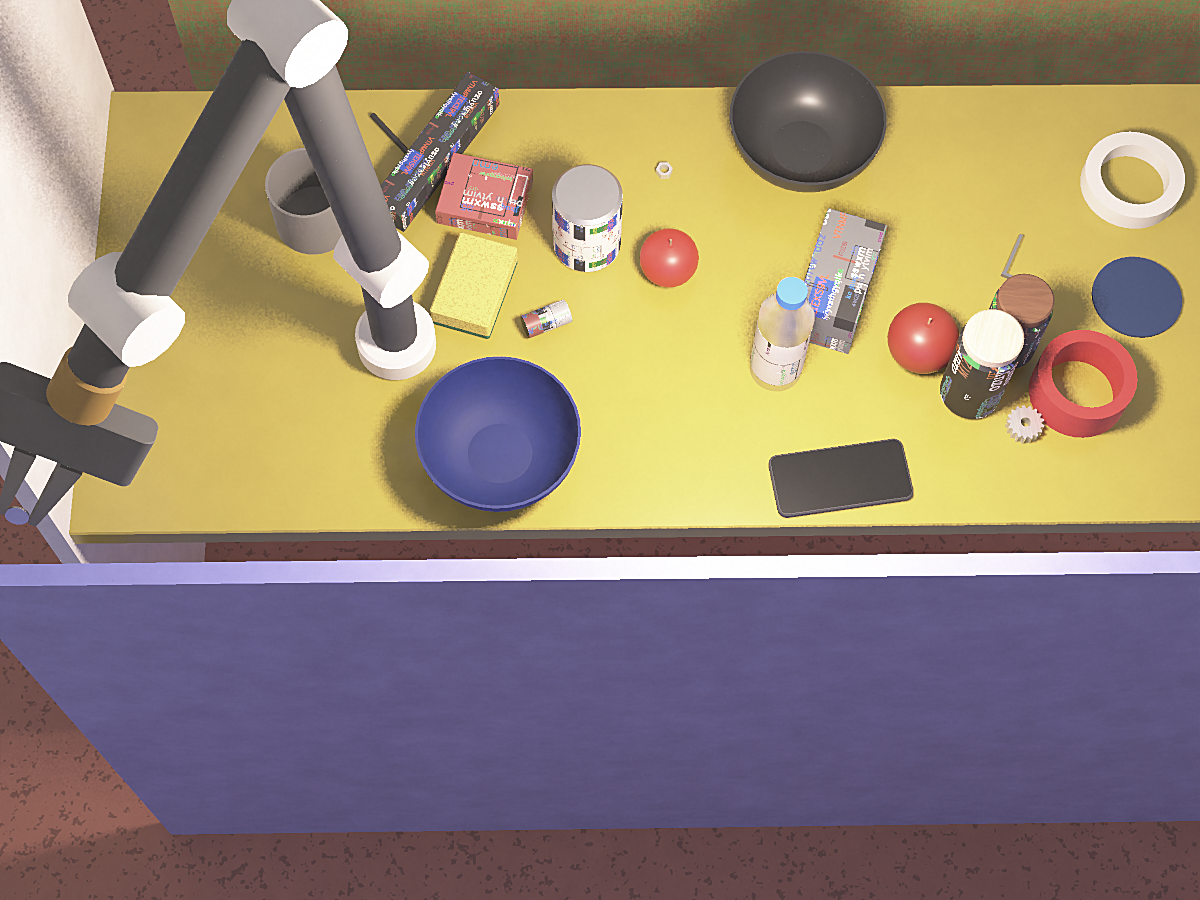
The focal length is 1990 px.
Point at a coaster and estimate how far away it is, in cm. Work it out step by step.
Pixel: (1136, 297)
Endpoints: (1092, 297), (1181, 297)
Size in pixels = 1181 - 1092 = 89 px
Actual size ~ 9.7 cm
Distance from the camera = focal length * actual size / size in pixels = 1990 * 9.7 / 89 = 216.9 cm
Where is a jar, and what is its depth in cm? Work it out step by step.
Pixel: (982, 364)
Endpoints: (953, 350), (1010, 377)
Size in pixels = sqrt((1010 - 953)**2 + (377 - 350)**2) = 63 px
Actual size ~ 6.3 cm
Distance from the camera = focal length * actual size / size in pixels = 1990 * 6.3 / 63 = 199.0 cm
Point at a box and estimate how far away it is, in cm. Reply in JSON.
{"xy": [438, 148], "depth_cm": 217.8}
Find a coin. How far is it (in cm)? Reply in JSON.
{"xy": [17, 515], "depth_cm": 176.4}
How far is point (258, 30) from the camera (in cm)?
151.2
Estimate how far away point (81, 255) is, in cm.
209.8
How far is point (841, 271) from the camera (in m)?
2.077
